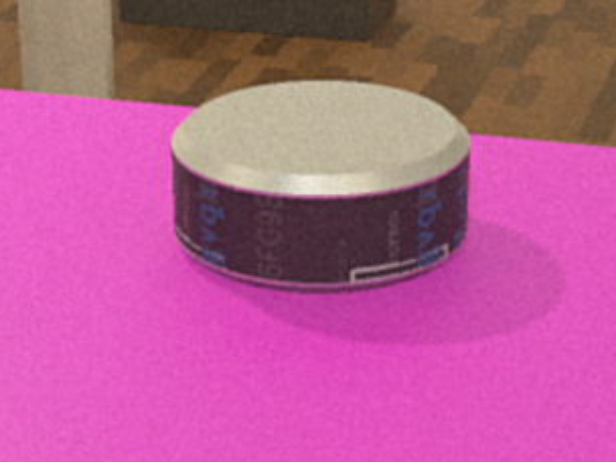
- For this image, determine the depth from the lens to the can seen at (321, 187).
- 564mm.
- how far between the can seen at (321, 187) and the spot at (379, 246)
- 24mm.
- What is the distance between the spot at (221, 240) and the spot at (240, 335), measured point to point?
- 35mm.
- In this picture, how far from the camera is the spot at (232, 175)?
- 571mm.
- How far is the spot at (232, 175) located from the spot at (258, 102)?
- 53mm.
